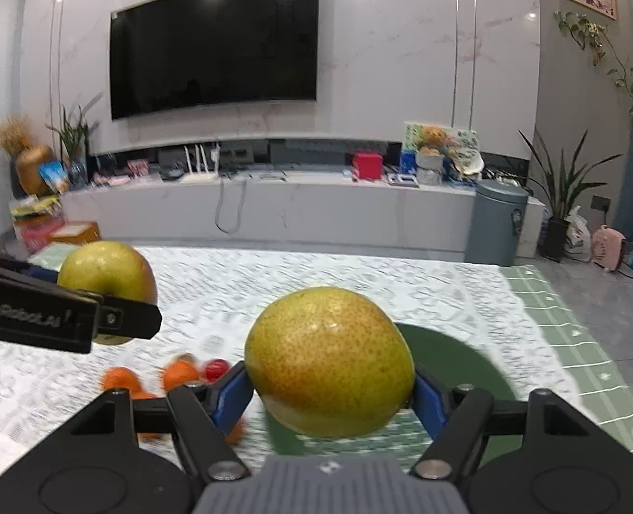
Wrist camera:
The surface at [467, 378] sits 0.28 m from the camera.
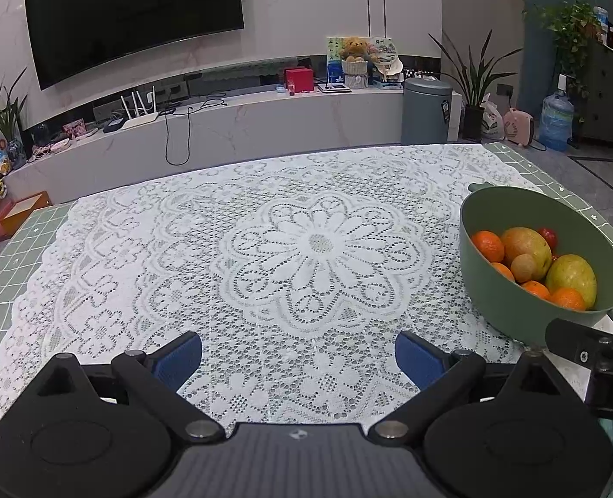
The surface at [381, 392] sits 0.24 m from the camera.
